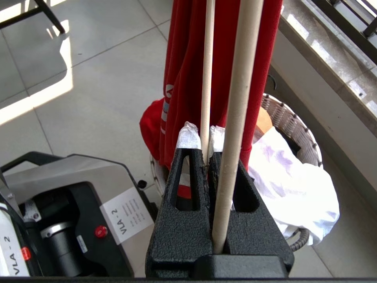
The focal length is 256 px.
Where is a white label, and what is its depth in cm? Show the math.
Location: (127, 215)
Endpoints: (115, 196), (136, 234)
Size in pixels = √((136 - 115)² + (234 - 196)²) = 43 px
Real size ≈ 10.3 cm
Depth = focal length × real size / size in pixels = 256 × 10.3 / 43 = 61.3 cm
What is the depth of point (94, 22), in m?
1.173
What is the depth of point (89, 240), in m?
0.605
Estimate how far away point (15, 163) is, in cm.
70.0
